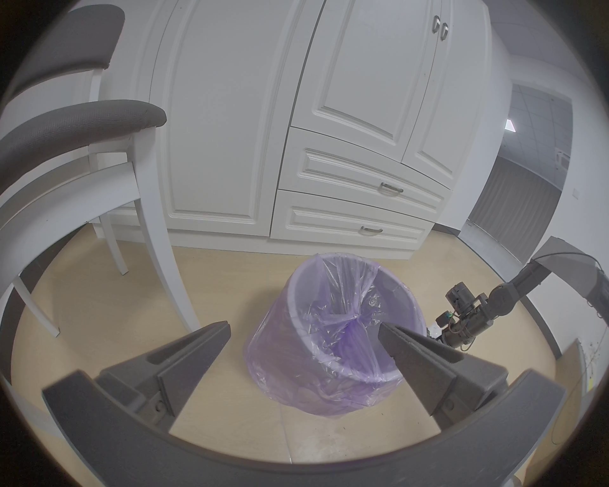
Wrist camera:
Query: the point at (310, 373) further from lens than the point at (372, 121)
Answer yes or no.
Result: no
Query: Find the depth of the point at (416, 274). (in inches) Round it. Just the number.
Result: 30
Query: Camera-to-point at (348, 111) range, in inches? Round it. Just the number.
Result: 15
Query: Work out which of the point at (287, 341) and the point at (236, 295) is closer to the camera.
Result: point at (287, 341)
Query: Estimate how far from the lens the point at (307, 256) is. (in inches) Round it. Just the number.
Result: 27
